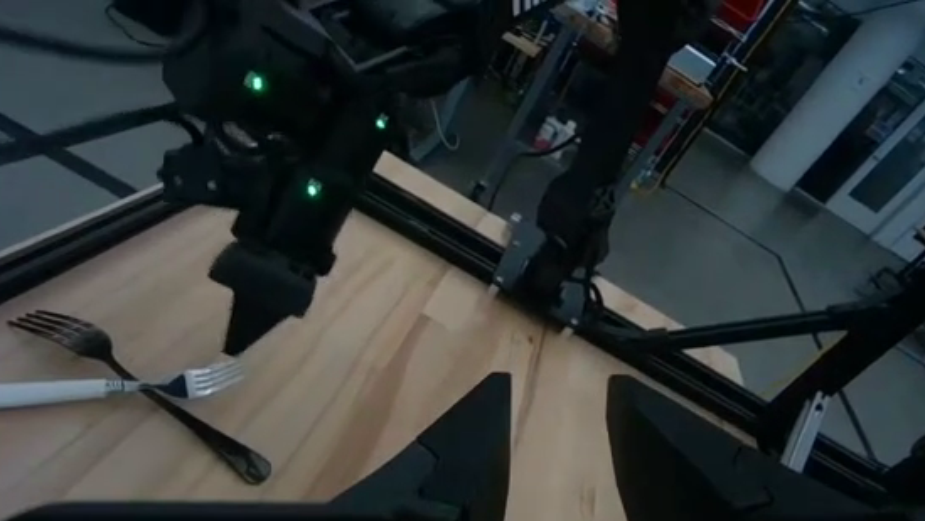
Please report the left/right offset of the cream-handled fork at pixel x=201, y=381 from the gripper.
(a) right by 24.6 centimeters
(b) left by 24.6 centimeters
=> b
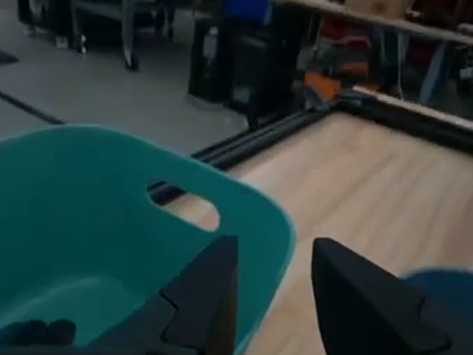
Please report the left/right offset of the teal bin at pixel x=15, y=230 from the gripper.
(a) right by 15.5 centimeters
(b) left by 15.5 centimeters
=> b
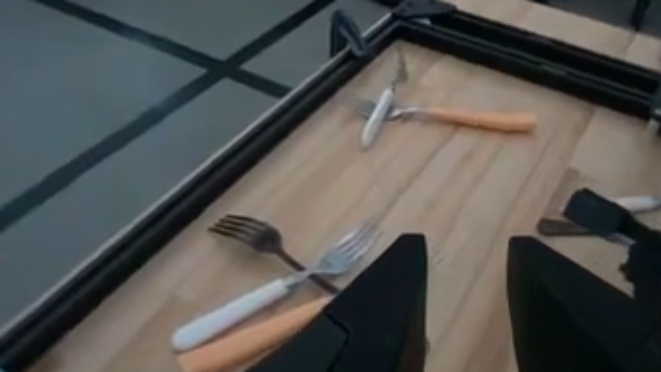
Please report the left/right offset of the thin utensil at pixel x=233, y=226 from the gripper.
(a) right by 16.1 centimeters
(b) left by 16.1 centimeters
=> b
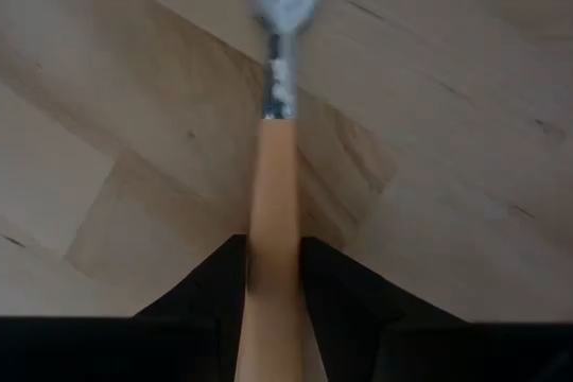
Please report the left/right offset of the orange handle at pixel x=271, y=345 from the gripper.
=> Left by 0.3 centimeters.
